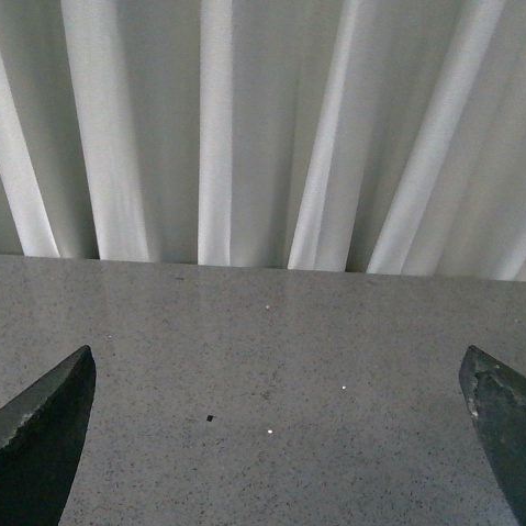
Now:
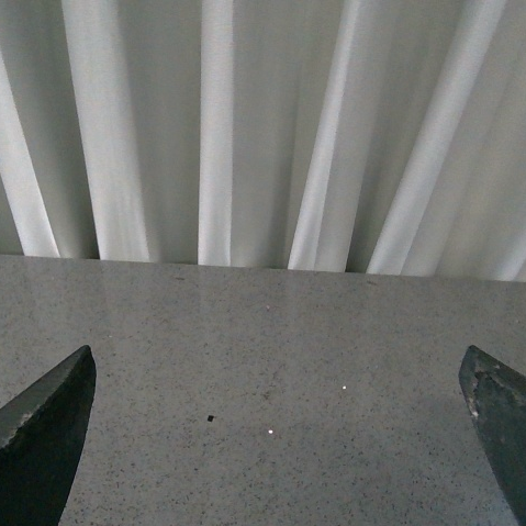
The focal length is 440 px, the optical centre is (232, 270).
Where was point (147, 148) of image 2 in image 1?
[147, 148]
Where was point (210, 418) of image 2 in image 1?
[209, 418]
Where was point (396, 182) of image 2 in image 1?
[396, 182]
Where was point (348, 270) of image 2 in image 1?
[348, 270]
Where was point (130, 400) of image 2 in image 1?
[129, 400]
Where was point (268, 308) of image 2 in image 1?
[268, 307]
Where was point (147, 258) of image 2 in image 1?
[147, 258]
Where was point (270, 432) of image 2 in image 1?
[270, 431]
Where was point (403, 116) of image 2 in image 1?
[403, 116]
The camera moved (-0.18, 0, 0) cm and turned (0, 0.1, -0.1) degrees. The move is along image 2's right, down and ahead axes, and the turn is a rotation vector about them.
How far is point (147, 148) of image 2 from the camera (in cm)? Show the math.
Same point in image 1: (147, 148)
Lens distortion: small
Without the rotation = (147, 148) rotated by (0, -0.1, 0.1) degrees = (146, 148)
Shift in x = 146 - 147 = -1 px, too small to triangulate
Estimated depth: about 57.1 cm
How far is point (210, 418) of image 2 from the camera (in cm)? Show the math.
Same point in image 1: (209, 418)
Lens distortion: small
Without the rotation = (209, 418) rotated by (0, -0.1, 0.1) degrees = (208, 418)
Shift in x = 208 - 210 = -2 px, too small to triangulate
Estimated depth: about 42.0 cm
